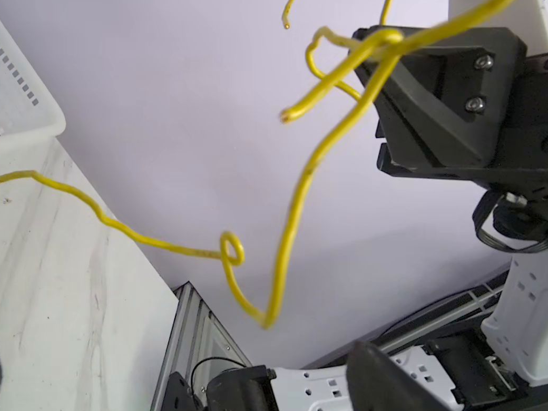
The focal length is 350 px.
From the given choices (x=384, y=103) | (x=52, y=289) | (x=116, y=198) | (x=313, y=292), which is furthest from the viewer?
(x=313, y=292)

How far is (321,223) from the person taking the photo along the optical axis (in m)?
0.705

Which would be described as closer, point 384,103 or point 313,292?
point 384,103

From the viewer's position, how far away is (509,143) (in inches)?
7.88

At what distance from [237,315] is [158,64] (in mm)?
491

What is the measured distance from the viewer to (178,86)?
60.1 centimetres

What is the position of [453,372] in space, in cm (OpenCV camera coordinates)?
(18.2, 16.5, 47.3)

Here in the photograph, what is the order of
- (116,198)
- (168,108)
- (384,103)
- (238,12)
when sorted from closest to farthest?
1. (384,103)
2. (238,12)
3. (168,108)
4. (116,198)

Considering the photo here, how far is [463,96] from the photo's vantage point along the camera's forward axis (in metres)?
0.205

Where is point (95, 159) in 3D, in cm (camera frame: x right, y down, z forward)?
(-34.6, -8.1, 62.9)

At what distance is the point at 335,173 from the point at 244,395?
0.388m

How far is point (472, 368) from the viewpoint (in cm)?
46.9

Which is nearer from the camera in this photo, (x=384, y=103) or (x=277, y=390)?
(x=384, y=103)

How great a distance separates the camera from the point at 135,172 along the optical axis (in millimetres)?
644

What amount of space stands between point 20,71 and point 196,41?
0.299 m

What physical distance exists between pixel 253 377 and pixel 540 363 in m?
0.261

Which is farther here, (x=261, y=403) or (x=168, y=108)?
(x=168, y=108)

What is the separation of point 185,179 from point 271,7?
1.045 feet

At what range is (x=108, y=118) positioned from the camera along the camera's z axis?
60.7cm

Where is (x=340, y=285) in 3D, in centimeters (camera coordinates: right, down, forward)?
(11.2, 13.6, 74.8)

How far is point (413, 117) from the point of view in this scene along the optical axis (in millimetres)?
196

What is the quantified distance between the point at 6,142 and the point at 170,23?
1.256 feet

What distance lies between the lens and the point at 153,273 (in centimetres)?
61.5
